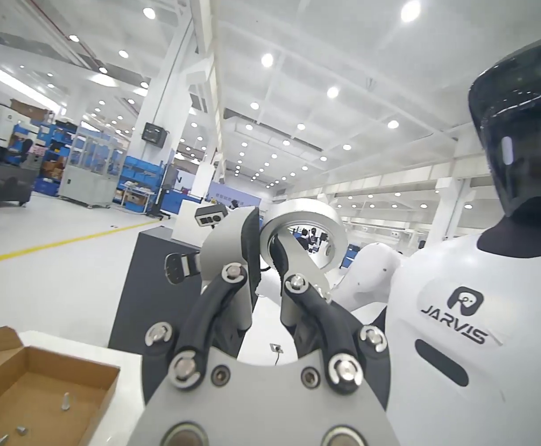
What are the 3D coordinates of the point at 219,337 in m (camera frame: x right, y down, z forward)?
(-0.018, 0.041, 0.073)

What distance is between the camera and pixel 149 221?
19.075 feet

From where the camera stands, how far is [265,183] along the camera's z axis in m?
8.486

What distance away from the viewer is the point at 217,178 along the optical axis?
26.492ft

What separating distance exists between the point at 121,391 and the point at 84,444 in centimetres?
16.2

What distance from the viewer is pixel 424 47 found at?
3.857 metres

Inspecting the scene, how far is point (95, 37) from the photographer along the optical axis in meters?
5.437

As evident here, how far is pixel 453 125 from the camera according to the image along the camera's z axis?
16.940ft

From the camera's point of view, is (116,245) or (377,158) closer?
(116,245)

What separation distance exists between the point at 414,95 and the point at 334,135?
2.608 meters

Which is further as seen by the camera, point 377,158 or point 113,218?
point 377,158

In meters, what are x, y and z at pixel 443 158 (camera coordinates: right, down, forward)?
(5.198, -1.952, 6.274)

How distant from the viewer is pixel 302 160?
8433 mm

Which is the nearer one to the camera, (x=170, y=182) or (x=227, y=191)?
(x=170, y=182)

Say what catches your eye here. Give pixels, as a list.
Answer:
- ring [308, 226]

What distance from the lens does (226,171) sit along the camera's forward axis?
8.343 meters

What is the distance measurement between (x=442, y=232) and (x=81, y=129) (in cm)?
1016.4

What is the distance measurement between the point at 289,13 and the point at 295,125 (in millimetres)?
3331
